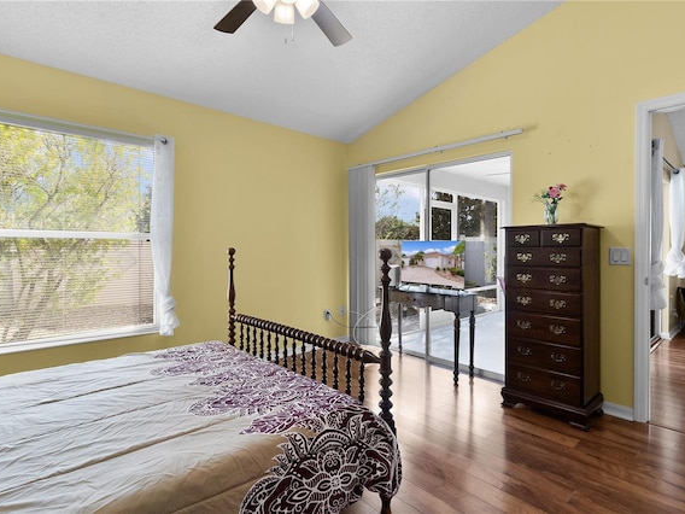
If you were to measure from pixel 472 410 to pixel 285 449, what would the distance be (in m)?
1.95

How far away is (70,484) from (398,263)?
3705mm

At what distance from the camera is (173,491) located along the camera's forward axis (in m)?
1.08

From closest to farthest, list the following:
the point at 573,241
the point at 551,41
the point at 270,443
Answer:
1. the point at 270,443
2. the point at 573,241
3. the point at 551,41

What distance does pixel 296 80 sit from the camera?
3.43 meters

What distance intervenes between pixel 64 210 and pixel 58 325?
0.86m

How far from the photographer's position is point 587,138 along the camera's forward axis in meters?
2.84

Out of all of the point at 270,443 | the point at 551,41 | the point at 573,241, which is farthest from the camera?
the point at 551,41

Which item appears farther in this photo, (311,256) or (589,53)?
(311,256)

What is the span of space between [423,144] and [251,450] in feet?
11.3

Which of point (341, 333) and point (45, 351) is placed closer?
point (45, 351)

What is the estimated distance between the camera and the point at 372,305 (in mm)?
4514

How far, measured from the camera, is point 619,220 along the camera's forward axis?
2.70m

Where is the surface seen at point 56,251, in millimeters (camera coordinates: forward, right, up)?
(2820, -2111, 41)

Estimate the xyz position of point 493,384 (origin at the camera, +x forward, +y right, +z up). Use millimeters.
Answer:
(3338, 1348, -1131)

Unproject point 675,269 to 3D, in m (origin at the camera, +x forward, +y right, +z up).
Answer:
(4.92, 4.41, -0.17)

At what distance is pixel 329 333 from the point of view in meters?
4.63

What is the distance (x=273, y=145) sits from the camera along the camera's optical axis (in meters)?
4.09

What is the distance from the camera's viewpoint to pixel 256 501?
120 cm

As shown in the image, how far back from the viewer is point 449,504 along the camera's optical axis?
177 centimetres

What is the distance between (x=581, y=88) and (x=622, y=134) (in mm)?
486

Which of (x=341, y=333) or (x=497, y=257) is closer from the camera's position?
(x=497, y=257)

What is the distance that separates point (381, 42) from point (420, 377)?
9.69 ft
